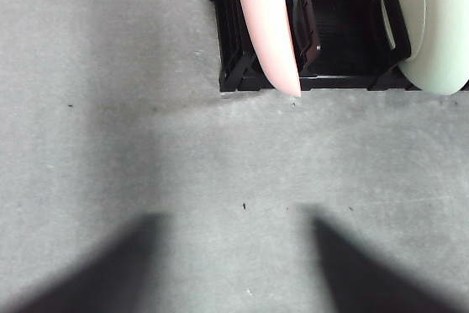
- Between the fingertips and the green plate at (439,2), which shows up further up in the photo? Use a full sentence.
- The green plate at (439,2) is further up in the photo.
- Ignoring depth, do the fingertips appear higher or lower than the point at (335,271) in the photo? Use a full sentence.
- In the photo, the fingertips appear higher than the point at (335,271).
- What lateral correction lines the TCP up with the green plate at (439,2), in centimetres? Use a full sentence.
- The arm's lateral step to align the jaws with the green plate at (439,2) is 15.5cm right.
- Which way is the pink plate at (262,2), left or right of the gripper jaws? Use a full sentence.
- The side of the gripper that the pink plate at (262,2) is on is the right.
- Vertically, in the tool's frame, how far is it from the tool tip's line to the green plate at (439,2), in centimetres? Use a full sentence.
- The gripper-frame vertical offset from the gripper line to the green plate at (439,2) comes out to 5.6cm up.
